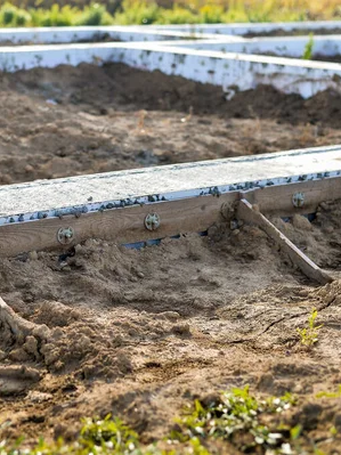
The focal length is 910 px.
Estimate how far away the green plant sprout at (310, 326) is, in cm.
441.0
